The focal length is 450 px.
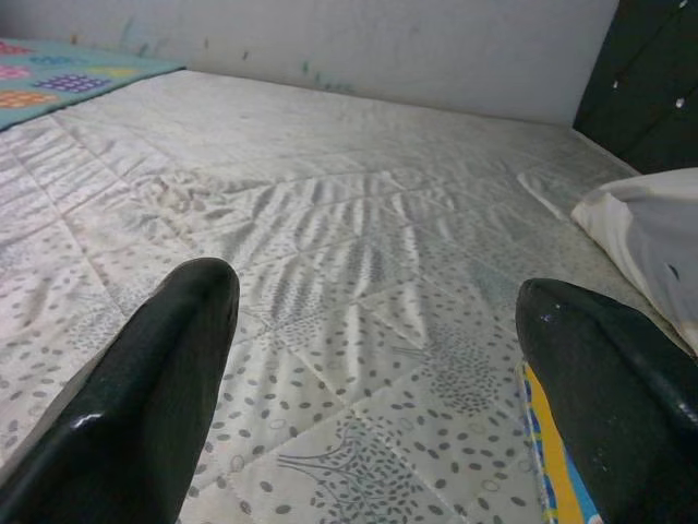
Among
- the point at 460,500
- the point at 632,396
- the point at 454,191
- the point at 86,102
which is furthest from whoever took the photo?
the point at 86,102

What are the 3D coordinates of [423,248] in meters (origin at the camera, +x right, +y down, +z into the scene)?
(0.088, -0.016, 0.574)

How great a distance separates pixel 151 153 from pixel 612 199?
2.348 ft

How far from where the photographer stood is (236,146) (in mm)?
812

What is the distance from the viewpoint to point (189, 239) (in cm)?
51.0

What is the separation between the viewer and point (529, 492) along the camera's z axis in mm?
295

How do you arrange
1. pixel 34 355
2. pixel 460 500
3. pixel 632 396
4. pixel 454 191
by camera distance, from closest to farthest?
pixel 632 396
pixel 460 500
pixel 34 355
pixel 454 191

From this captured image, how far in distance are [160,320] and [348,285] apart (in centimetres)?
40.6

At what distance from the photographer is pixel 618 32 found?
1192 mm

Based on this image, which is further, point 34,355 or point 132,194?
point 132,194

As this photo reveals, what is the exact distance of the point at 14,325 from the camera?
0.36 metres

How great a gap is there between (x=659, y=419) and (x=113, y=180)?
0.69 meters

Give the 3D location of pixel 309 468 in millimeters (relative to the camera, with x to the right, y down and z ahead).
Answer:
(-30, 135, 287)

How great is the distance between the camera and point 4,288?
1.299 ft

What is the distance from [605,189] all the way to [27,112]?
39.56 inches

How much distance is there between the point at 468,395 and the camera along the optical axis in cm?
36.3

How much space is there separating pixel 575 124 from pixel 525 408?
4.069ft

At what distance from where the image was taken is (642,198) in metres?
0.58

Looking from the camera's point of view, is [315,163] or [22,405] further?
[315,163]

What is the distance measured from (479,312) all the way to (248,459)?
0.28 meters

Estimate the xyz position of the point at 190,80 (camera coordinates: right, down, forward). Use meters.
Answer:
(-0.468, -0.513, 1.257)

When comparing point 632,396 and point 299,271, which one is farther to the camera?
point 299,271

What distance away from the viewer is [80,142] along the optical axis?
0.73m
